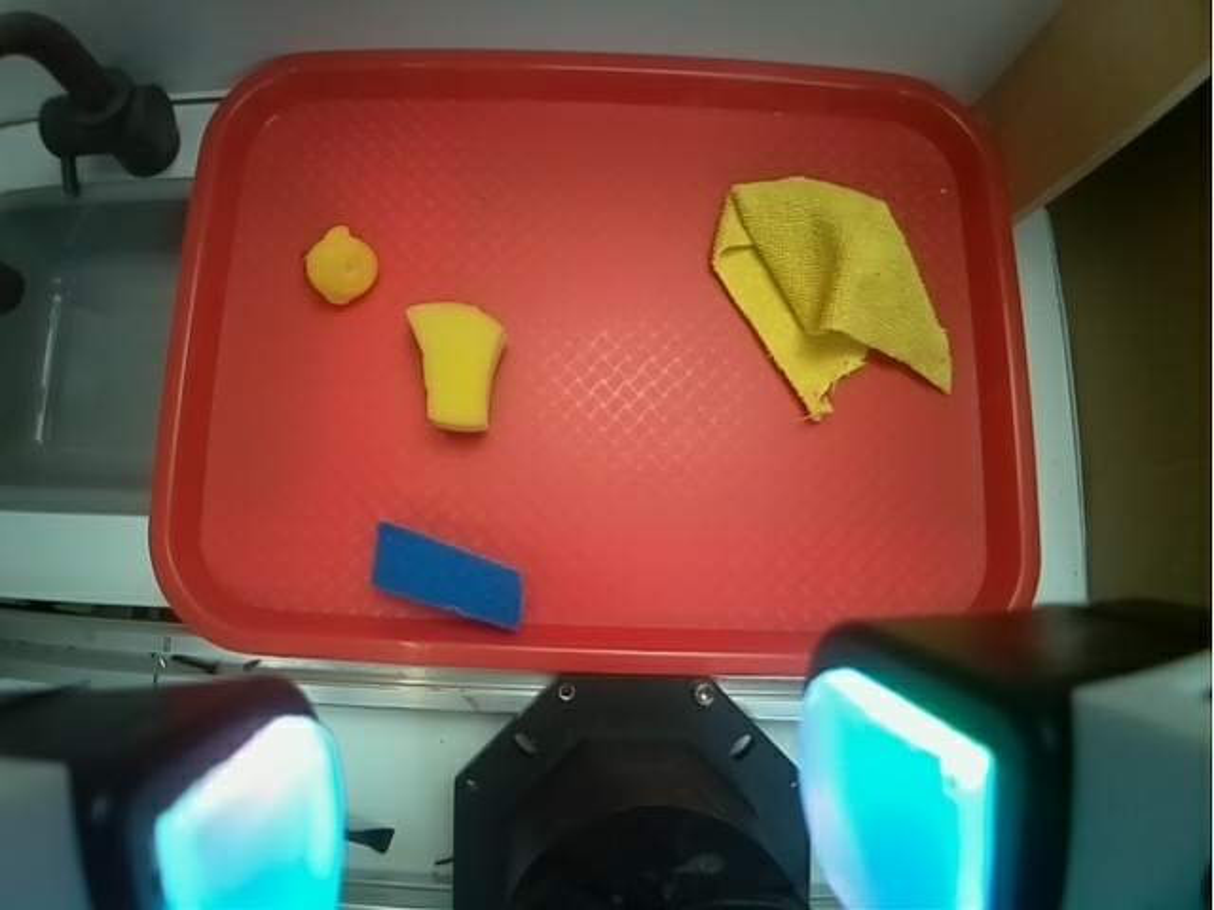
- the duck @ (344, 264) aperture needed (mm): 32
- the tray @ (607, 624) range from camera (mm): 293
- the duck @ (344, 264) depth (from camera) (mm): 298
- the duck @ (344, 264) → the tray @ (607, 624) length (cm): 21.3
